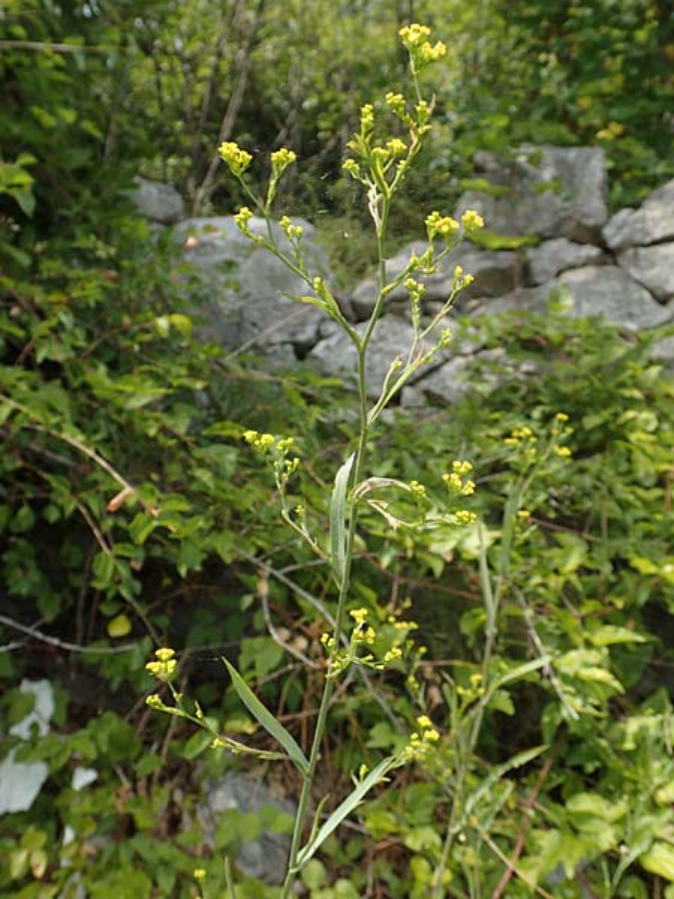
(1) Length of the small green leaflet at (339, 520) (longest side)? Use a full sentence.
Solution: The object referred to as the small green leaflet at (339, 520) is roughly 59mm long.
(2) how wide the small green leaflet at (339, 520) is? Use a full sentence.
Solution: The span of the small green leaflet at (339, 520) from edge to edge is 7mm.
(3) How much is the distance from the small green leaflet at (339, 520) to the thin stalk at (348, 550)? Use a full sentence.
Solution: Measured in 3D, the distance from the small green leaflet at (339, 520) to the thin stalk at (348, 550) is 14mm.
